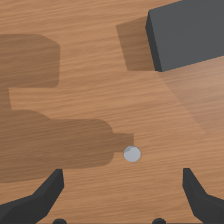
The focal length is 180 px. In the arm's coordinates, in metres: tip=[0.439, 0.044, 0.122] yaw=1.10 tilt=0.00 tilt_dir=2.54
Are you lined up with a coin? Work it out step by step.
Coin: pixel (132, 153)
Spot straight below the gripper: (127, 137)
Offset right in the image ≈ 0.004 m
Offset up in the image ≈ -0.018 m
Image right, in the arm's axes = (cos(yaw), sin(yaw)) = (cos(1.10), sin(1.10)) = (0.454, 0.891)
Image up, in the arm's axes = (-sin(yaw), cos(yaw)) = (-0.891, 0.454)
Move = offset right × image right + offset up × image up = 0.004 × (0.454, 0.891) + (-0.018) × (-0.891, 0.454) = (0.018, -0.005) m
New position = tip + move = (0.439, 0.044) + (0.018, -0.005) = (0.457, 0.039) m
Distance to move = √(0.018² + (-0.005)²) = 0.019 m
Lined up (within 0.02 m)? 0.019 < 0.02, so yes
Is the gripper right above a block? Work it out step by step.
Block: pixel (210, 29)
Spot straight below the gripper: (127, 137)
Offset right in the image ≈ 0.057 m
Offset up in the image ≈ 0.093 m
Image right, in the arm's axes = (cos(yaw), sin(yaw)) = (cos(1.10), sin(1.10)) = (0.454, 0.891)
Image up, in the arm's axes = (-sin(yaw), cos(yaw)) = (-0.891, 0.454)
Move = offset right × image right + offset up × image up = 0.057 × (0.454, 0.891) + 0.093 × (-0.891, 0.454) = (-0.057, 0.093) m
New position = tip + move = (0.439, 0.044) + (-0.057, 0.093) = (0.382, 0.137) m
Distance to move = √((-0.057)² + 0.093²) = 0.109 m
Lined up (within 0.02 m)? 0.109 ≥ 0.02, so no
